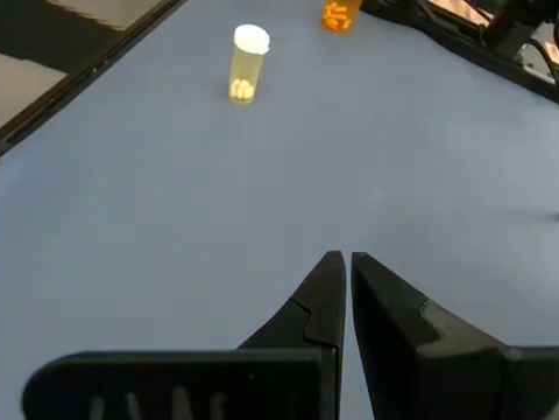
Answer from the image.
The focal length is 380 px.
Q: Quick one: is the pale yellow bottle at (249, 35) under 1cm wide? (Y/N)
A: N.
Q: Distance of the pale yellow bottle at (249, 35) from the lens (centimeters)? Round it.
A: 29cm.
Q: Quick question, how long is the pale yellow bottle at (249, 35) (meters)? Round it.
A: 0.06m.
